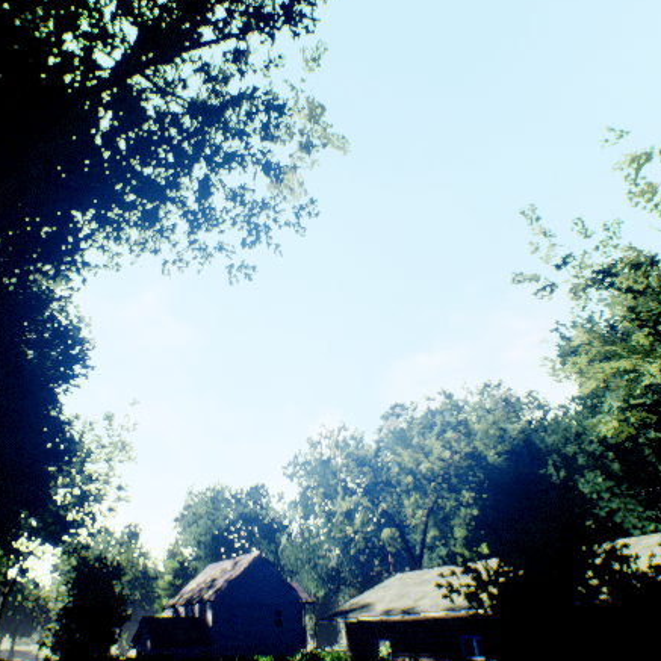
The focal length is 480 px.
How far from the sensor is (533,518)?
6.46 metres

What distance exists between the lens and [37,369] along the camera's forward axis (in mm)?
25386

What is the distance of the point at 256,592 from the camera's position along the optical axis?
154 ft

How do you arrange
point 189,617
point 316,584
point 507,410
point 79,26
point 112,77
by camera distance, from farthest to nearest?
point 316,584
point 507,410
point 189,617
point 79,26
point 112,77

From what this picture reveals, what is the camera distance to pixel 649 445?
50.9 m

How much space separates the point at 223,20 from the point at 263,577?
159 feet

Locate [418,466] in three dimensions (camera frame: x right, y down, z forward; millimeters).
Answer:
(7095, 11286, 40384)

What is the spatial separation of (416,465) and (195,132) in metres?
34.0

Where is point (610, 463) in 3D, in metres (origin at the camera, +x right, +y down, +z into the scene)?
(27.96, 13.54, 51.36)

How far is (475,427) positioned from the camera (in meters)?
45.5

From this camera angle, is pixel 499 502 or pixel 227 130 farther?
pixel 227 130

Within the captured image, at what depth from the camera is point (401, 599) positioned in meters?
22.9

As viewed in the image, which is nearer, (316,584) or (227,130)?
(227,130)

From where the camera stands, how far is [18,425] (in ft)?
74.0

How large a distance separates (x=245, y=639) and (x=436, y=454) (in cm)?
2506

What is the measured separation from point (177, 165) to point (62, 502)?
160 feet

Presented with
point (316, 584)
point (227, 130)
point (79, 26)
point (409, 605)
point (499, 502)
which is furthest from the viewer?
point (316, 584)

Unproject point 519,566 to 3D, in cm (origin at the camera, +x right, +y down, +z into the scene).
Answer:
(245, 310, 649)

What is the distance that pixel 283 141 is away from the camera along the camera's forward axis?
2017cm

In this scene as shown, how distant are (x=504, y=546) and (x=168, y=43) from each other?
10.9 m

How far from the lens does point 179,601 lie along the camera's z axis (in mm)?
48633

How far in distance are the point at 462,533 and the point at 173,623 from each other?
128 ft
